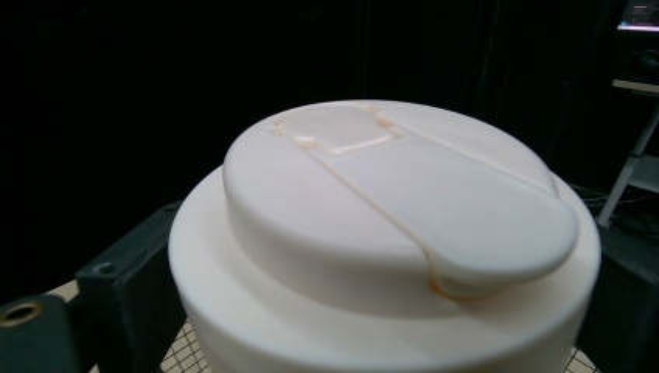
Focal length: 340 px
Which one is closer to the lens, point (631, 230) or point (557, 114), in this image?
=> Point (557, 114)
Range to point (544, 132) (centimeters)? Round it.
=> 136 cm
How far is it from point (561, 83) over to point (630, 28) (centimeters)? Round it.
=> 30 cm
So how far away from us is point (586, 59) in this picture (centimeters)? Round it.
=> 117 cm
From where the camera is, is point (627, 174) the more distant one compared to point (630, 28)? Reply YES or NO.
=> YES
